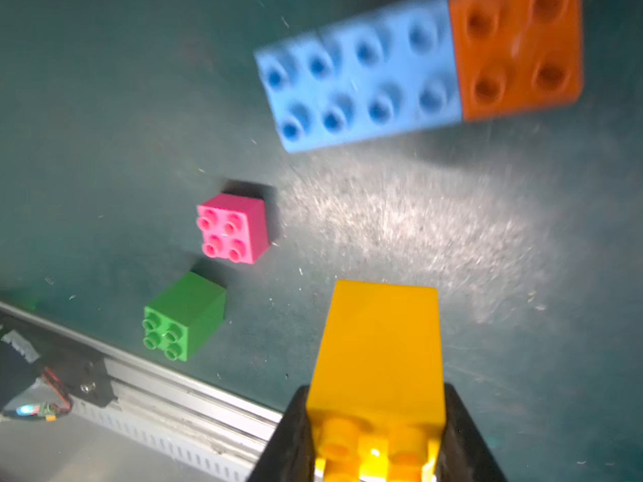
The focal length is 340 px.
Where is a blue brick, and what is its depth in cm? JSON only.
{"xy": [359, 79], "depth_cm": 10.8}
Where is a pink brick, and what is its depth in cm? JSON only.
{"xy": [230, 215], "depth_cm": 19.5}
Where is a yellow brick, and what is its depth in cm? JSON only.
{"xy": [376, 409], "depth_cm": 7.5}
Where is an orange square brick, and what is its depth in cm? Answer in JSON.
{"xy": [516, 11], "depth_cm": 9.0}
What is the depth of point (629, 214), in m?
0.15
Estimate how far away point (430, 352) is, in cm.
8.7
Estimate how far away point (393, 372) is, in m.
0.08
